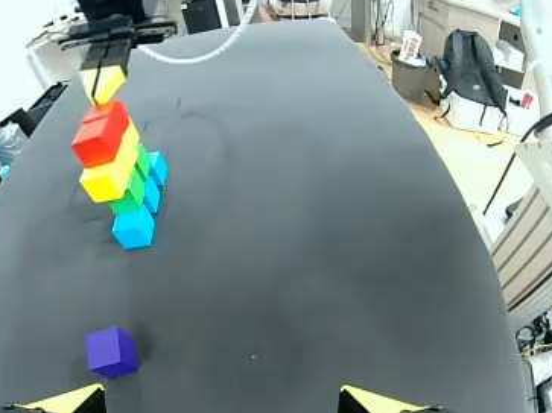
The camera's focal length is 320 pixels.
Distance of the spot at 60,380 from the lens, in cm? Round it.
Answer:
Its depth is about 20 centimetres.
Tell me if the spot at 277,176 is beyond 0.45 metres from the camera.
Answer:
No
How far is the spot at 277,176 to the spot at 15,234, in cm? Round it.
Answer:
Roughly 35 centimetres in a straight line.
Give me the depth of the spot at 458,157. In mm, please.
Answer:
Close to 1504 millimetres.
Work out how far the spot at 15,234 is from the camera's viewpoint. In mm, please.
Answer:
Roughly 329 millimetres.
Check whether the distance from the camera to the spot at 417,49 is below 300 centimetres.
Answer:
Yes
